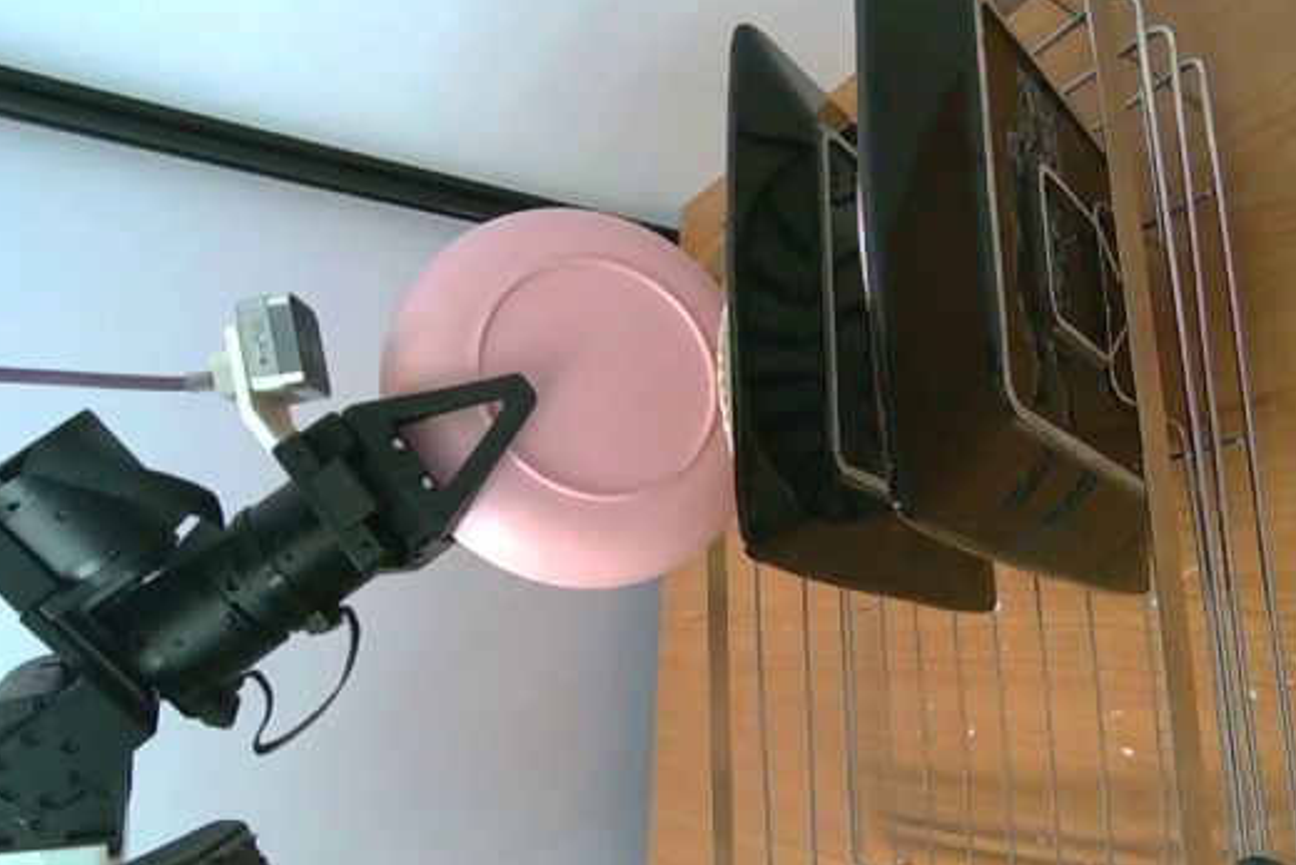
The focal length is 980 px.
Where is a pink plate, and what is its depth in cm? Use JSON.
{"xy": [606, 494], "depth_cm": 46.2}
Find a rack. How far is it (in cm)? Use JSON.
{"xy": [973, 801], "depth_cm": 53.6}
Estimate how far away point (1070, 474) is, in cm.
31.8
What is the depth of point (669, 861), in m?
0.850
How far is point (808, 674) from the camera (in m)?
0.677
